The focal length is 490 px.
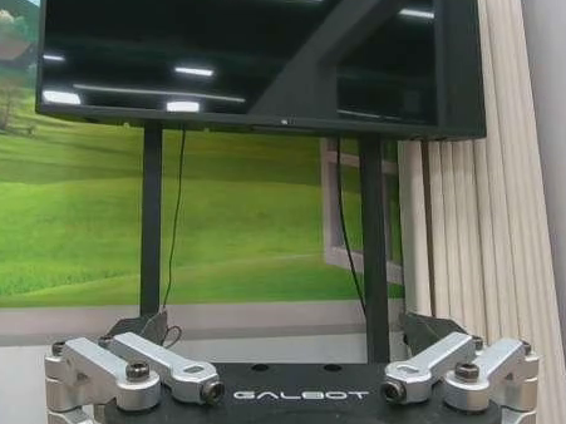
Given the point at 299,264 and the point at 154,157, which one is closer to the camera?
the point at 154,157

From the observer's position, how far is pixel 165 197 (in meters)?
1.161

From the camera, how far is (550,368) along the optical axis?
3.773 ft

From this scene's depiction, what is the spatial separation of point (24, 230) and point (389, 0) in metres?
0.967

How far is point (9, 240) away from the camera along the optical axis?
1074 mm

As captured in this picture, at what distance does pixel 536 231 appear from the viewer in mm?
1216

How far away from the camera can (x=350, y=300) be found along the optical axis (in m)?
1.234

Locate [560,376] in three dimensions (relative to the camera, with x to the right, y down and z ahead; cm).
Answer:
(64.7, 38.6, 117.5)

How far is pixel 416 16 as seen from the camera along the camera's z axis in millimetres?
1104

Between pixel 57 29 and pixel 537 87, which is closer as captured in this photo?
pixel 57 29

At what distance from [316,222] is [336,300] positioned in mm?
199

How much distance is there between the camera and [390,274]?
126.7cm

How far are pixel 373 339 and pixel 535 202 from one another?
52.6cm

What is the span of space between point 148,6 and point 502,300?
39.92 inches

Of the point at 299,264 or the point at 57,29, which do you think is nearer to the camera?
the point at 57,29

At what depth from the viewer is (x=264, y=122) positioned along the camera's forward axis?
3.235ft

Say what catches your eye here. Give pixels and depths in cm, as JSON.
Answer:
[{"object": "black screen", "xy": [252, 16], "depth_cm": 100.3}]

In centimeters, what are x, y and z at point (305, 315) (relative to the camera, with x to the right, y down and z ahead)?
(5.4, 25.2, 120.4)
